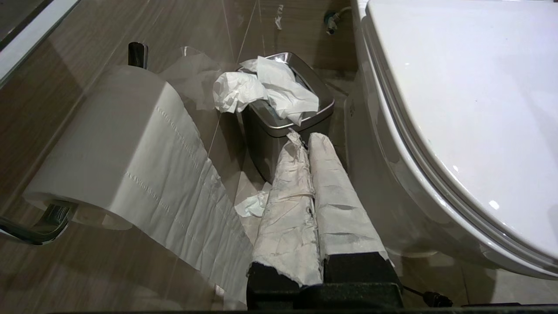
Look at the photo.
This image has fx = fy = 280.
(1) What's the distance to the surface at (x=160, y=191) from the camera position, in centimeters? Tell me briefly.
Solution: The depth of the surface at (x=160, y=191) is 20.9cm.
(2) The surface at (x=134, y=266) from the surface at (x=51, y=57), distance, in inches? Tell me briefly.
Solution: The surface at (x=134, y=266) and the surface at (x=51, y=57) sit about 10.0in from each other.
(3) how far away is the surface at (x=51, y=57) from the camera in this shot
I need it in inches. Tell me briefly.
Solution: Measured from the camera, the surface at (x=51, y=57) is 8.4in away.
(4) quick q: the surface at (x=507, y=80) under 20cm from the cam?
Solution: No
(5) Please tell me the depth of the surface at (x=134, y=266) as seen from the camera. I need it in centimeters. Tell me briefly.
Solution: From where the picture was taken, the surface at (x=134, y=266) is about 35.3cm away.
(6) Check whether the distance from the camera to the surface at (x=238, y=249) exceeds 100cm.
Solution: No
